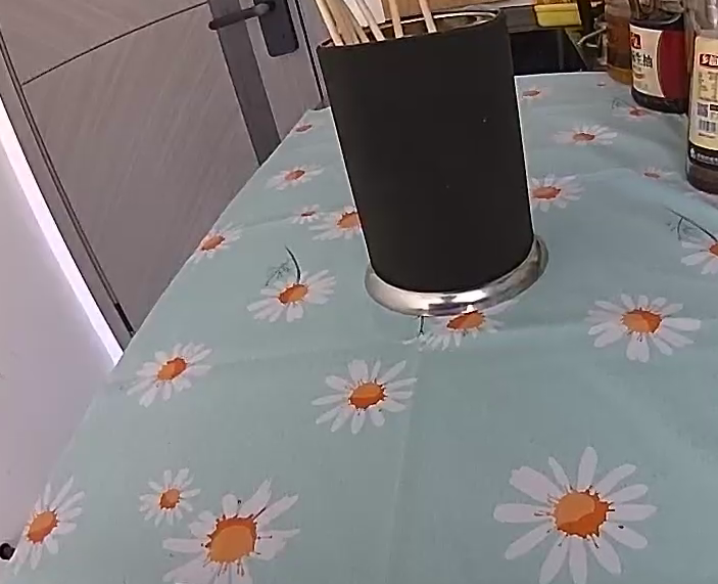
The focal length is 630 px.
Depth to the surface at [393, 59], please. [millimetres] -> Somewhere near 305 mm.
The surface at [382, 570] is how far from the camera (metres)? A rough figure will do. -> 0.24 m, roughly.
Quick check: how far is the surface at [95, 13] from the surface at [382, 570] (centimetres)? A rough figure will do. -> It comes to 153 cm.
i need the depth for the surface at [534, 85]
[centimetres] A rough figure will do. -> About 76 cm.
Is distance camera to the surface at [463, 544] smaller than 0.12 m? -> nope
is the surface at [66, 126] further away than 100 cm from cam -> yep
